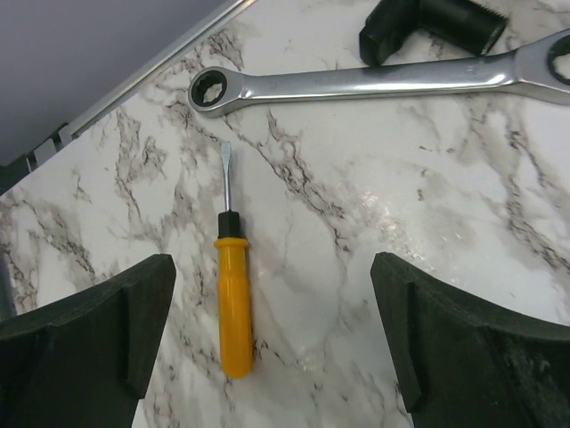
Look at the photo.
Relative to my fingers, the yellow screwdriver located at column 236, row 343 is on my left.
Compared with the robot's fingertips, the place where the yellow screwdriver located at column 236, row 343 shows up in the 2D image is lower.
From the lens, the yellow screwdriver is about 18 centimetres away.
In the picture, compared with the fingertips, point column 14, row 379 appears lower.
